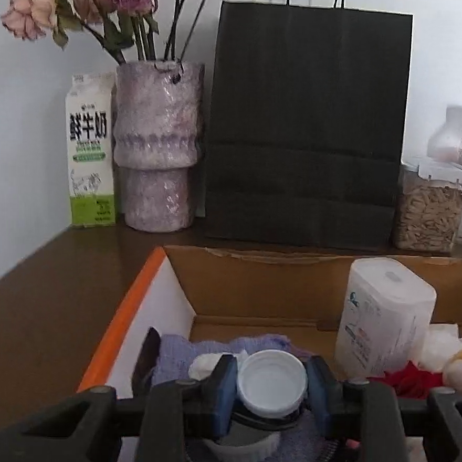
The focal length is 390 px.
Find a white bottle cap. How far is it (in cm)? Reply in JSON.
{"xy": [272, 382], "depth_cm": 17.5}
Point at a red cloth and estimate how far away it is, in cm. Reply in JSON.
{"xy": [414, 379], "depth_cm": 20.6}
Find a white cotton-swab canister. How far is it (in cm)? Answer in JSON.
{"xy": [385, 319], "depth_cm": 23.4}
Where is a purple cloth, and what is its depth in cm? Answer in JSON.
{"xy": [183, 353], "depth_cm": 24.3}
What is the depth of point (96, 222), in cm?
55.9
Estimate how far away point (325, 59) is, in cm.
44.8
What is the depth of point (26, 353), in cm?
27.8
